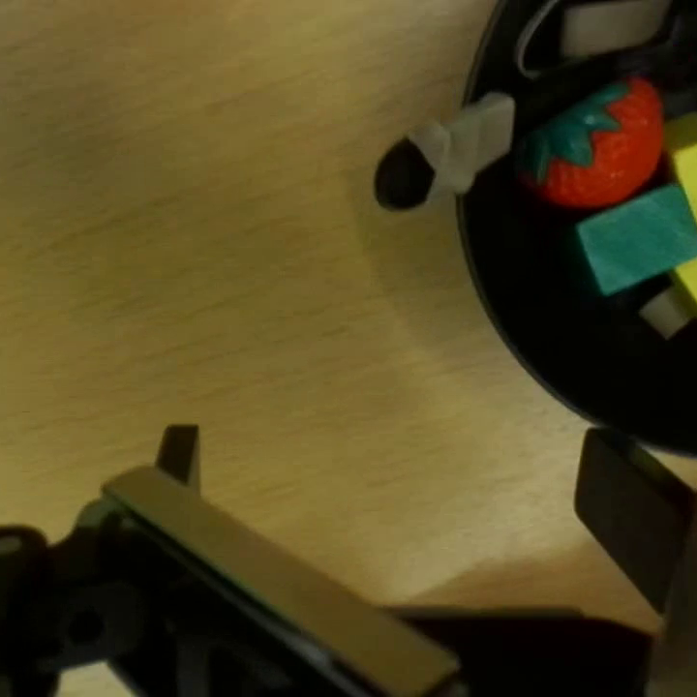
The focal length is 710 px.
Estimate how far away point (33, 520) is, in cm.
30.6
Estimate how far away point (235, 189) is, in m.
0.259
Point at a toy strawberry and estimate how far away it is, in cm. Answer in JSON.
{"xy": [588, 158], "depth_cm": 20.4}
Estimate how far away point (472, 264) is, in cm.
19.2
